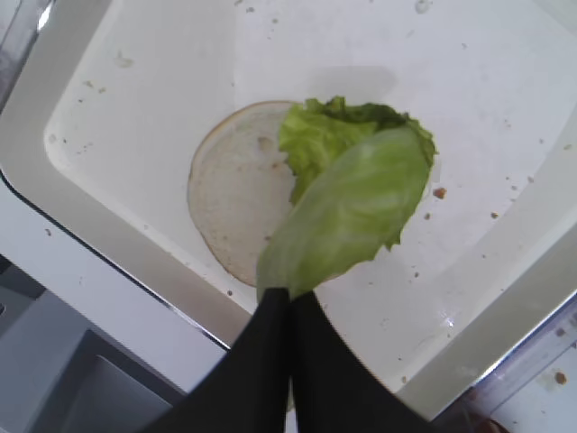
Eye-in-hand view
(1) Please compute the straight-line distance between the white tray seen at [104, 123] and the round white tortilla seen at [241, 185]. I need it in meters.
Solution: Approximately 0.080 meters.
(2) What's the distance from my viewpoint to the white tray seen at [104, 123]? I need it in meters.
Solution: The camera is 0.226 meters from the white tray seen at [104, 123].
